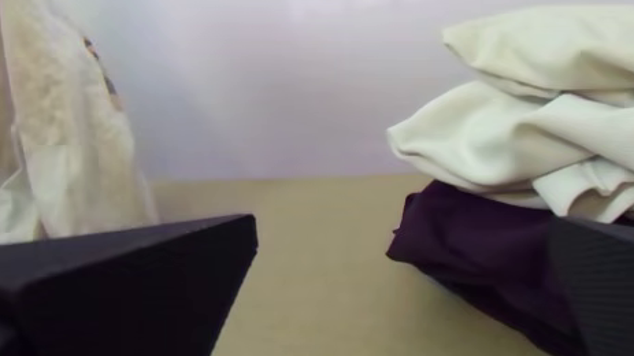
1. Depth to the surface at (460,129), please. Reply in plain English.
Measured from the camera, the surface at (460,129) is 11 inches away.
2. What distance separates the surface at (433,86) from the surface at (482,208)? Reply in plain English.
The distance separating the surface at (433,86) and the surface at (482,208) is roughly 17 inches.
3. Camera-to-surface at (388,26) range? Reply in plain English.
From where the picture was taken, the surface at (388,26) is about 25 inches away.
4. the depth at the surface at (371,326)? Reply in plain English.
The depth at the surface at (371,326) is 12 inches.
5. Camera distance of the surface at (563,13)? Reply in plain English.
From the look of it, the surface at (563,13) is 10 inches from the camera.
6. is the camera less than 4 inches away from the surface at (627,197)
no
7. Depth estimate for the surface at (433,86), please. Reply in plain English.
Seen from the camera, the surface at (433,86) lies at a depth of 26 inches.
